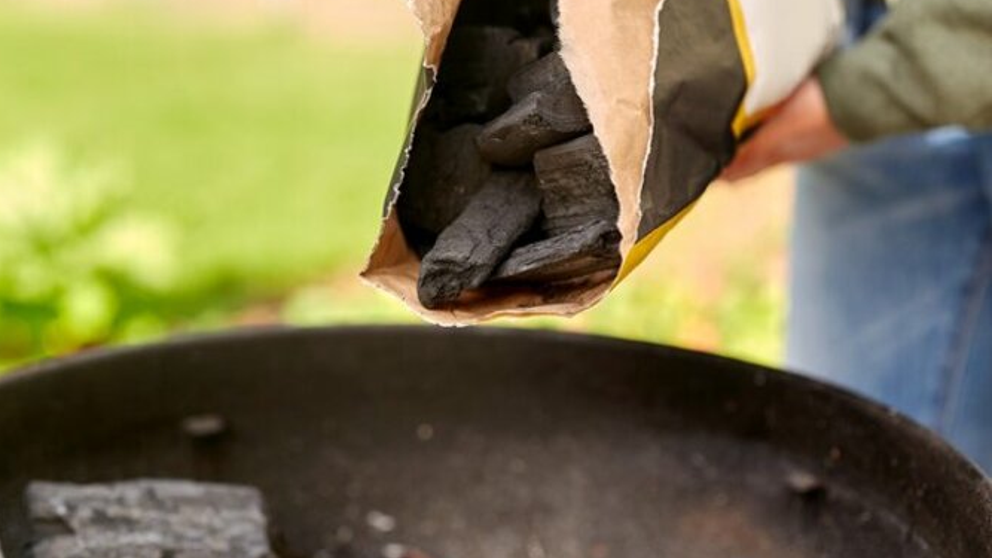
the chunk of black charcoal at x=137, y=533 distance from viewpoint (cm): 98
